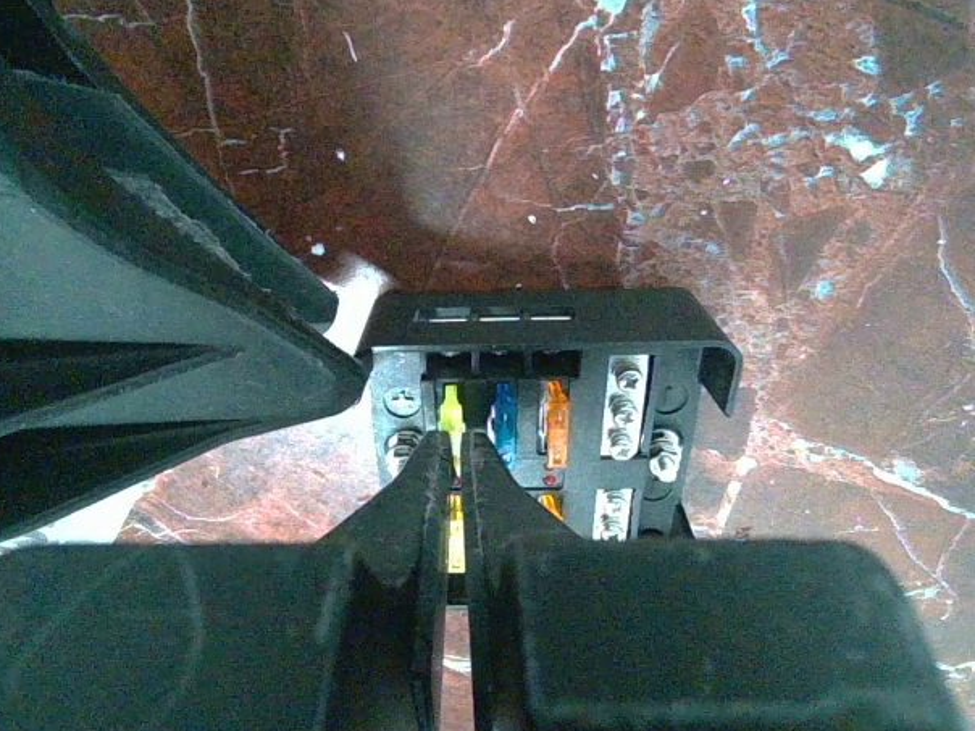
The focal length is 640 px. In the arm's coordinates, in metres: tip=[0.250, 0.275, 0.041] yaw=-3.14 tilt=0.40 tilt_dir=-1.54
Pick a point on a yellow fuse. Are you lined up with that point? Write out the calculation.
Yellow fuse: pixel (451, 409)
Where the gripper would land: (439, 424)
Offset right in the picture: about 0.003 m
Offset up in the picture: about 0.006 m
Picture right, in the arm's axes = (cos(yaw), sin(yaw)) = (cos(-3.14), sin(-3.14)) = (-1.000, -0.002)
Picture up, in the arm's axes = (-sin(yaw), cos(yaw)) = (0.002, -1.000)
Move = offset right * picture right + offset up * picture up = 0.003 * (-1.000, -0.002) + 0.006 * (0.002, -1.000) = (-0.003, -0.006) m
Goal = tip + move = (0.250, 0.275) + (-0.003, -0.006) = (0.247, 0.269) m
Length of the move = sqrt((-0.003)^2 + (-0.006)^2) = 0.007 m
Lined up (within 0.02 m)? 0.007 < 0.02, so yes
